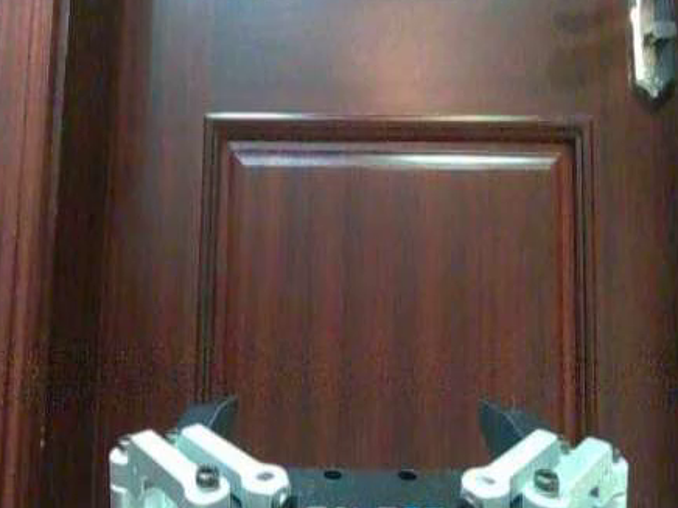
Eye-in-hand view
Comparing how far pixel (x=66, y=33) and pixel (x=199, y=146) are from the camera, the nearer is pixel (x=66, y=33).
The z-distance from the camera to pixel (x=507, y=320) is 58.8 cm.
Measured point to point, pixel (x=199, y=146) and pixel (x=66, y=33) are 16.6 cm apart.
